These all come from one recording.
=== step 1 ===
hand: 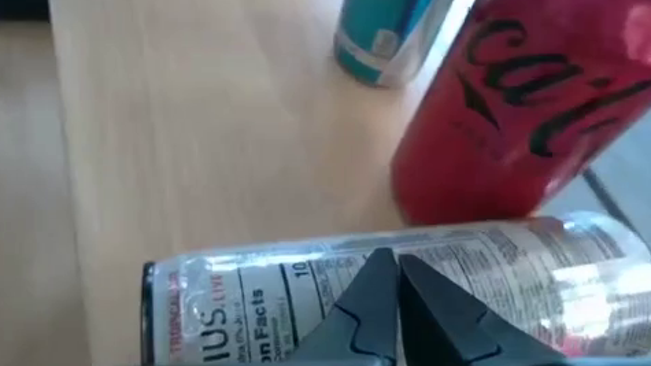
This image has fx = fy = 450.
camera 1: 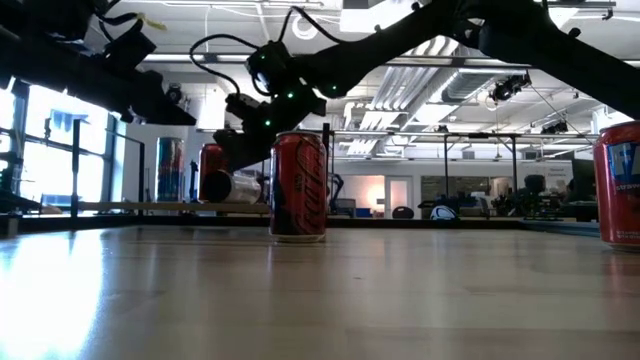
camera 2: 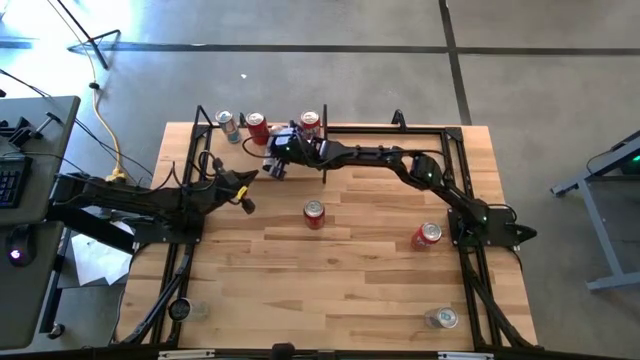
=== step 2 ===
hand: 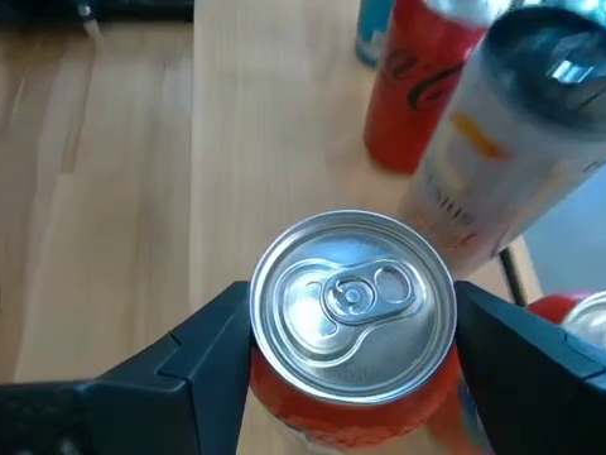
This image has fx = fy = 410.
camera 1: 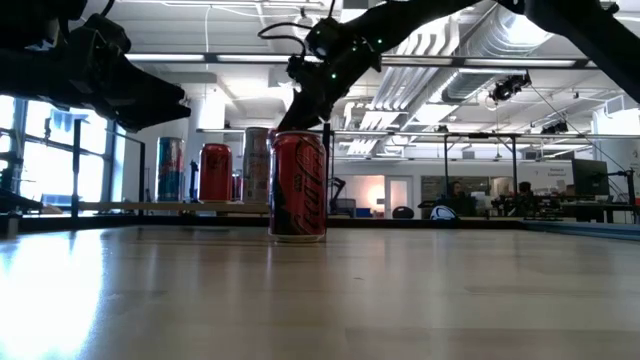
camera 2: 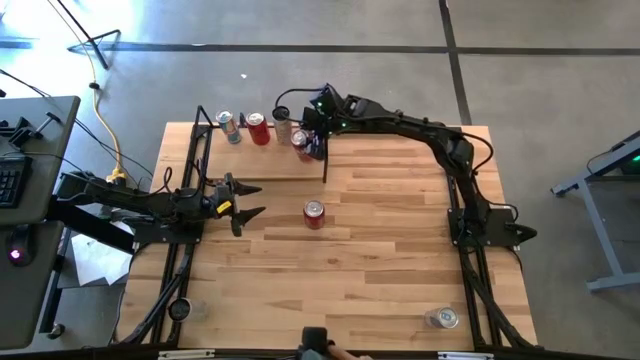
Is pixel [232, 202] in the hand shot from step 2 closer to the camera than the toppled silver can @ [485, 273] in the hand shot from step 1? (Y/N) N
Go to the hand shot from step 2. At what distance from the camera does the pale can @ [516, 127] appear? Roughly 4.6 inches
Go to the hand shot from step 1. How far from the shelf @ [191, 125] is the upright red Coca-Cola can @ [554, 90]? Roughly 5.8 inches
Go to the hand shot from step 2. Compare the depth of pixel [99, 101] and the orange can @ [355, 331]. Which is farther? Pixel [99, 101]
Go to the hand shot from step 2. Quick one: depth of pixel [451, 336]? Roughly 3.6 inches
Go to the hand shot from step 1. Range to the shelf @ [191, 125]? Roughly 7.9 inches
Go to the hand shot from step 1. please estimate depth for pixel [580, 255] Roughly 5.0 inches
